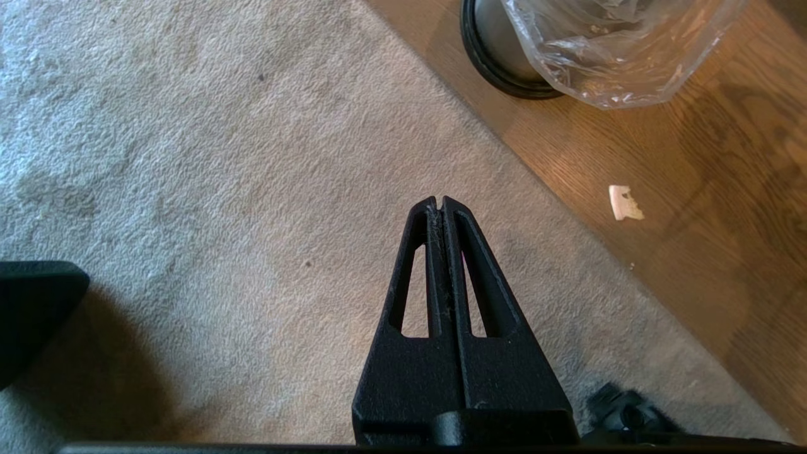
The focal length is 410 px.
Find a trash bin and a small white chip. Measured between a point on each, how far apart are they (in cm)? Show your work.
Trash bin: at (498, 43), depth ~ 53.5 cm
Small white chip: at (623, 203), depth ~ 61.9 cm
Offset in the image plane ~ 29.1 cm
Depth offset = 61.9 - 53.5 = 8.4 cm
Straight-line distance = sqrt(offset in the image plane**2 + depth offset**2) = sqrt(29.1**2 + 8.4**2) = 30.3 cm
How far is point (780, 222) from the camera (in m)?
0.62
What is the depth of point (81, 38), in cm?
59.0
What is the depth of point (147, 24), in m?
0.59
